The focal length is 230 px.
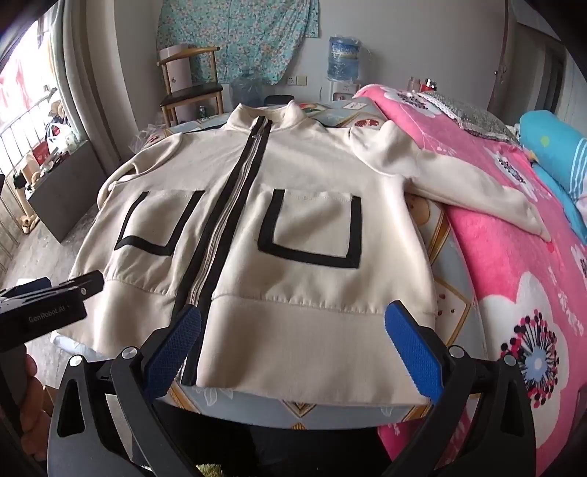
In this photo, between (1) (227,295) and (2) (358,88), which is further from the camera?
(2) (358,88)

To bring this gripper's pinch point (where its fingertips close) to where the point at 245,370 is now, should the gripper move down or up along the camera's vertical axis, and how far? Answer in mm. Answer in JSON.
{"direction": "down", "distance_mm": 78}

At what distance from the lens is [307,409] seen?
0.515ft

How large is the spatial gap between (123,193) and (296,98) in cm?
190.0

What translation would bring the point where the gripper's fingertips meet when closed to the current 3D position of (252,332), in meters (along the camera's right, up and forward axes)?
(-0.037, -0.046, 0.066)

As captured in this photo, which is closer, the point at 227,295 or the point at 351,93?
the point at 227,295

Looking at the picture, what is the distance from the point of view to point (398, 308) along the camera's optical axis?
0.099m

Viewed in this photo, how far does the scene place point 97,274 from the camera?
8.85 inches

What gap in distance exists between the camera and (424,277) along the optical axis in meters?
0.204

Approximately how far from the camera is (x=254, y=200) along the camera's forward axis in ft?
0.989

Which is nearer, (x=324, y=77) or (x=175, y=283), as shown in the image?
(x=175, y=283)

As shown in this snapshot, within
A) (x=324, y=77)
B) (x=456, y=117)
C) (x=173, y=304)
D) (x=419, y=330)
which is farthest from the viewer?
(x=324, y=77)

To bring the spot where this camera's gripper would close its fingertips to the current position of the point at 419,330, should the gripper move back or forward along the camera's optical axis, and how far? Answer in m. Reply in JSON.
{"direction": "back", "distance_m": 0.050}

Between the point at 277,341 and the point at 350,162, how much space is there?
296mm

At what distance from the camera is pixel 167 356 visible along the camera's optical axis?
0.240 ft

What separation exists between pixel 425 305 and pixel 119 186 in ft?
1.726

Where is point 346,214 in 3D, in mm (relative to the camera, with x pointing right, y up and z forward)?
(71, 37, 283)

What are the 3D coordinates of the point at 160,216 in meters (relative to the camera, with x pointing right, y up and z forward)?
(-0.185, 0.037, 0.279)

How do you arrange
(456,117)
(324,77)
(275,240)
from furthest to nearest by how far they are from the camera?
(324,77) → (456,117) → (275,240)

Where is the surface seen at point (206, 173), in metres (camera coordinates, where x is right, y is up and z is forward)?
(-0.144, 0.118, 0.353)

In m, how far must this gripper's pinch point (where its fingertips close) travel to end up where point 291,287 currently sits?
0.092

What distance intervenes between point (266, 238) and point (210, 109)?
195.5cm

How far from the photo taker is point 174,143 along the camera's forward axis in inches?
16.30

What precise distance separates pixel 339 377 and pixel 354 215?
192mm

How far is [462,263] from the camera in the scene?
23.1 centimetres

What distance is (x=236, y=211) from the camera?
29.0 centimetres

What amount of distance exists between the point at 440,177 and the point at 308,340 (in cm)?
34.8
